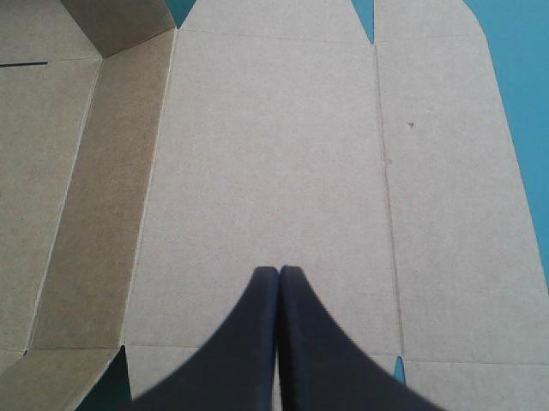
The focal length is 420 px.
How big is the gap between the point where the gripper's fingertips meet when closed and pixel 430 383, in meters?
0.204

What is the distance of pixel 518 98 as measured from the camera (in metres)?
0.355

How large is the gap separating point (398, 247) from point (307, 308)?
23.7 centimetres

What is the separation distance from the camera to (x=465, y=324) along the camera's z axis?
28.7cm

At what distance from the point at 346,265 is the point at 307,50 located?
0.659ft

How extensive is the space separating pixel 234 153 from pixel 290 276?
0.232 meters

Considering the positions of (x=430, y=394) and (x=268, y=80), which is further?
(x=268, y=80)

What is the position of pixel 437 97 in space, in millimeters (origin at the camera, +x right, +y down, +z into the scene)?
(141, -76, 366)

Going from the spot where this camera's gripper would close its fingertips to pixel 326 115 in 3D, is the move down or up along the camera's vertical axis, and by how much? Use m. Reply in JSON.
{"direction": "up", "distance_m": 0.093}

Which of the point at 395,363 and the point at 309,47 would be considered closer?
the point at 395,363

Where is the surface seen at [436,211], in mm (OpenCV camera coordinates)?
(123, 20, 323)

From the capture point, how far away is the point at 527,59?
368 mm

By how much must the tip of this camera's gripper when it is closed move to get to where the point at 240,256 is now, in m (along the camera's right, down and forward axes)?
(-0.024, 0.017, 0.173)

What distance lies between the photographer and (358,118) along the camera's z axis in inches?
14.38

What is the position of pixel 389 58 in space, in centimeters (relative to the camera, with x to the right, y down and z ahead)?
(10.6, -11.6, 38.9)

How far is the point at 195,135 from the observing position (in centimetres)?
33.5

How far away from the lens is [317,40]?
15.66 inches

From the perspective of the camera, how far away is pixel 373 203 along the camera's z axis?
0.331 meters

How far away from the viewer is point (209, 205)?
310 mm

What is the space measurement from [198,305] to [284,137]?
0.478 feet

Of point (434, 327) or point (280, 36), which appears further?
point (280, 36)

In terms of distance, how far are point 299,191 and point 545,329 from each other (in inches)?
7.37

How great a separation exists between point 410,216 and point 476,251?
0.167 ft

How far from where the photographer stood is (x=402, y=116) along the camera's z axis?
0.362 m

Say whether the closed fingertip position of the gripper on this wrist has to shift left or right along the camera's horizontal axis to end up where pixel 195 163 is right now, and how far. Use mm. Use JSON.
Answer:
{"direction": "left", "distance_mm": 62}
